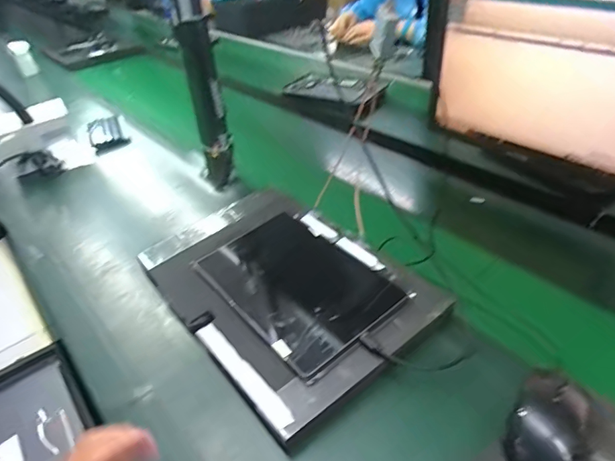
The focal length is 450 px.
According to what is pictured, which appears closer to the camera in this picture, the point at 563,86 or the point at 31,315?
the point at 563,86

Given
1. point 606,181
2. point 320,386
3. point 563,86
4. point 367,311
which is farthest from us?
point 606,181

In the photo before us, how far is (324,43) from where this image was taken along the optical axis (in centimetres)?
157.2

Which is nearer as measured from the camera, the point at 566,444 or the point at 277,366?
the point at 566,444

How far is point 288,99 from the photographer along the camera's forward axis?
1178 mm

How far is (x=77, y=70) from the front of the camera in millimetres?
1452

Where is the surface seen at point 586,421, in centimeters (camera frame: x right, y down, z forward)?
(24.9, 17.0, 41.2)

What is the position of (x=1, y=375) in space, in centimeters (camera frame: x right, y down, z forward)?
(-44.4, 21.0, 65.2)

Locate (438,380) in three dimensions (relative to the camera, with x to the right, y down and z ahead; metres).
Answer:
(0.137, 0.157, 0.482)

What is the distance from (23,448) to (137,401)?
19.6 cm

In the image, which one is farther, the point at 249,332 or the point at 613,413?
the point at 249,332

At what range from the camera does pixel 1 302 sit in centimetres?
87.7

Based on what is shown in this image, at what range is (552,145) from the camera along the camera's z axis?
712mm

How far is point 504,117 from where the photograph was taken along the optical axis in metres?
0.76

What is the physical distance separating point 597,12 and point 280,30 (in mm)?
1501

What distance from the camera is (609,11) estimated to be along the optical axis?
575 mm

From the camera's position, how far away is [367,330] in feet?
1.69

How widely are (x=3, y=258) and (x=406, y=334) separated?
0.83m

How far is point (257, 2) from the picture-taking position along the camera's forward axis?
6.040 feet

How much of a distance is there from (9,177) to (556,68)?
1012 millimetres

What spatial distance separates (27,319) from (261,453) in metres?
0.65

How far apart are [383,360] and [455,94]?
0.52 metres

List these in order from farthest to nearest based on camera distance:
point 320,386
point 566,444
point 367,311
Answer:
point 367,311 > point 320,386 > point 566,444
